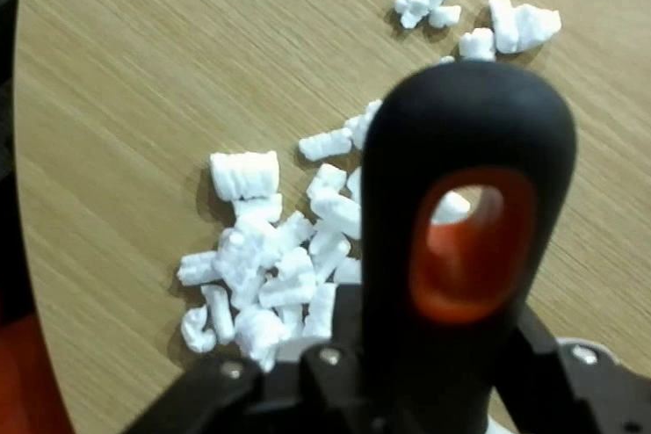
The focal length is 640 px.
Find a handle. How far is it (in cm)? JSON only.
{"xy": [472, 126], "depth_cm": 10.0}
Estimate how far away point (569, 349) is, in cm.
12.9
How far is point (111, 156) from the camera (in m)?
0.316
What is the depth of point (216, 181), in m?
0.308
